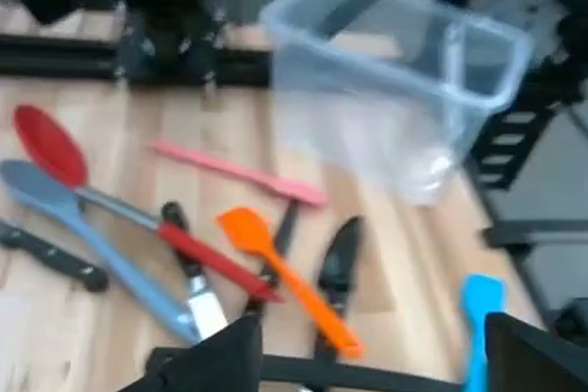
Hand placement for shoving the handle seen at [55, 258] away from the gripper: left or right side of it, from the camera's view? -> Right.
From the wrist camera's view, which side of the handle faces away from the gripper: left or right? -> Left.
